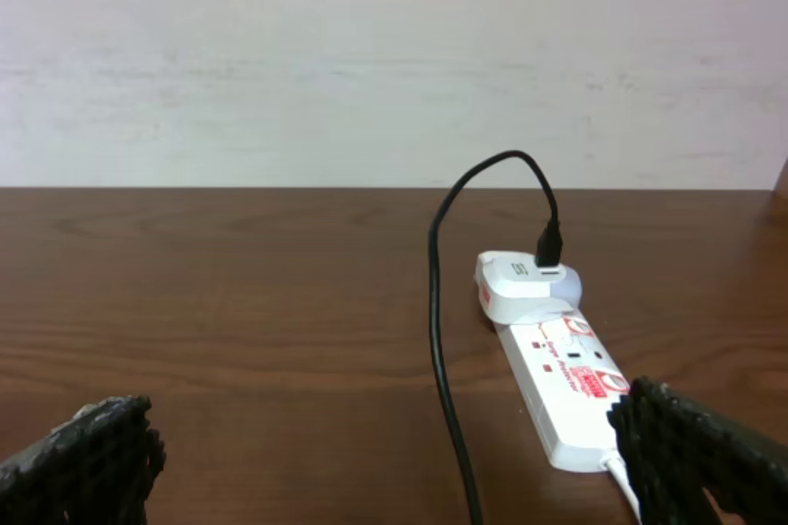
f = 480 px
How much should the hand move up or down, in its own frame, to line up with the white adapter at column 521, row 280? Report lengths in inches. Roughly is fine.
down 3 in
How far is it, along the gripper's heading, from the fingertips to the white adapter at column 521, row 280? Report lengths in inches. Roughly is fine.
9 in
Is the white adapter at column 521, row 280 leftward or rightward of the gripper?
right
